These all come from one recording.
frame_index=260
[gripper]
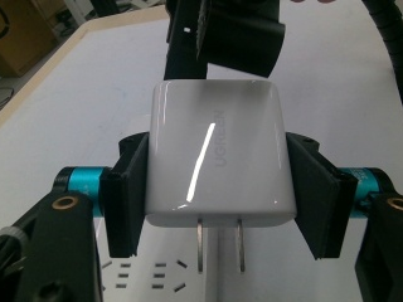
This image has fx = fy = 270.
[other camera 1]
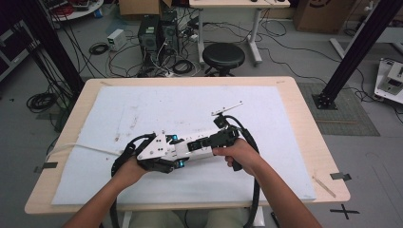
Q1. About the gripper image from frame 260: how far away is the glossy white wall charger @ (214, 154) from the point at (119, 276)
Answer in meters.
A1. approx 0.140 m

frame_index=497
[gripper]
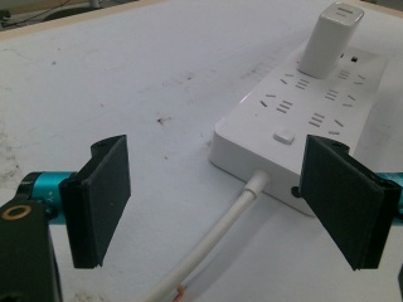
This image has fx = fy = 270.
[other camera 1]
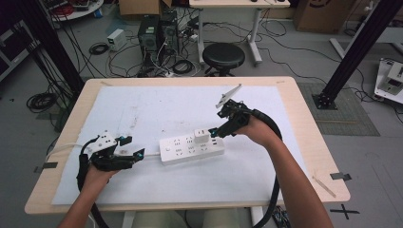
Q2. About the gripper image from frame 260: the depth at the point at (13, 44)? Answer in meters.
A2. The depth is 2.121 m.

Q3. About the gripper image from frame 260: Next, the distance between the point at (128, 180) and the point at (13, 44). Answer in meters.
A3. It's about 2.685 m.

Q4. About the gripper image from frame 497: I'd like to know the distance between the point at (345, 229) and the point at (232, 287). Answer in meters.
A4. About 0.081 m, straight-line.

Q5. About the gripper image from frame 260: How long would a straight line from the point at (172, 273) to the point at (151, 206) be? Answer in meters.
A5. Roughly 0.113 m in a straight line.

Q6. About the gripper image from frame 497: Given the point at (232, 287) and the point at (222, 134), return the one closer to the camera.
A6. The point at (232, 287) is in front.

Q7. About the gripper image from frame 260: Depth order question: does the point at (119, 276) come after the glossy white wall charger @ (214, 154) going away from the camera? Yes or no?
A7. yes

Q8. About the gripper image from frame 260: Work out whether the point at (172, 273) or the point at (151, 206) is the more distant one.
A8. The point at (172, 273), I'd say.

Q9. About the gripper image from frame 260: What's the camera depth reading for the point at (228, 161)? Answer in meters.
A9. Close to 0.079 m.

